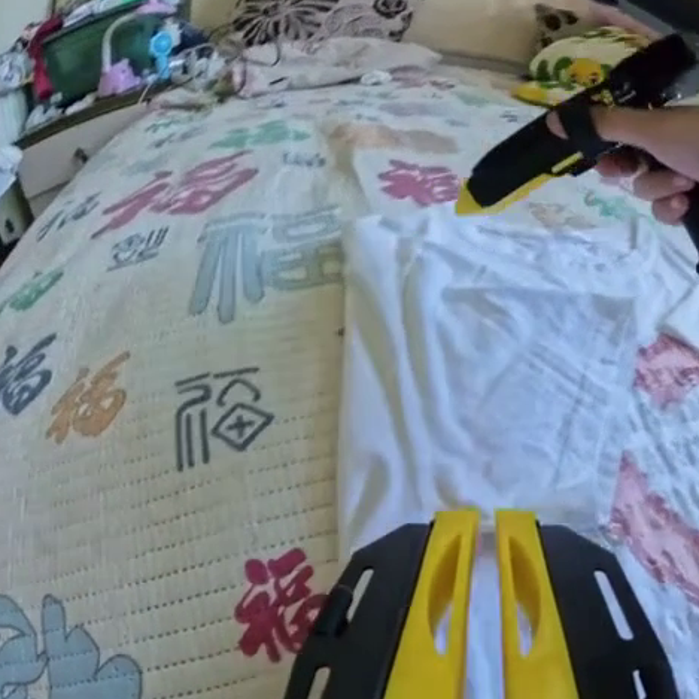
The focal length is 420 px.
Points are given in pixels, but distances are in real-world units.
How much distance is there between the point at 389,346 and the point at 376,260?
13.7 centimetres

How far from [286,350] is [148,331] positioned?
0.146 meters

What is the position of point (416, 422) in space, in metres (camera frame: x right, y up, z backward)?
(0.047, -0.051, -0.297)

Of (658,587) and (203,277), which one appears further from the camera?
(203,277)

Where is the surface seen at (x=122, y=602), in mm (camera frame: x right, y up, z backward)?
(-153, -136, -218)

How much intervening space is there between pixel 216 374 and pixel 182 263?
200mm

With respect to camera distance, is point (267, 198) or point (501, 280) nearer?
point (501, 280)

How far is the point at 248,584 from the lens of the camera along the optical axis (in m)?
0.219

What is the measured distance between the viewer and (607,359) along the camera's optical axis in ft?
1.127

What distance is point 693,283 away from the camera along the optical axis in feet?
1.532

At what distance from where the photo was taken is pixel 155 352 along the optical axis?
37.1 centimetres

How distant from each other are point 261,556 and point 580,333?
0.340 m

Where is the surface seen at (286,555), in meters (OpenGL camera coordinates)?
(-0.042, -0.116, -0.231)

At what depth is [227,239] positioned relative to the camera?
50.9 centimetres

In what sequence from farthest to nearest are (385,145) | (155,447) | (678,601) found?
(385,145)
(155,447)
(678,601)

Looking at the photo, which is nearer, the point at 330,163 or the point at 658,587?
the point at 658,587

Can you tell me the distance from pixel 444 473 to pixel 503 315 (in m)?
0.188

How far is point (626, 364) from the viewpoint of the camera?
0.340 m

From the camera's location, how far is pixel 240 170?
27.56 inches

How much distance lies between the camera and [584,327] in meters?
0.378

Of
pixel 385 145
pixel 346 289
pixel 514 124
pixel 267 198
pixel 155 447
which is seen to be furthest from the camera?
pixel 514 124

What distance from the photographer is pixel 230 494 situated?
26.3 centimetres

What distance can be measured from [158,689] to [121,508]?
0.401 feet
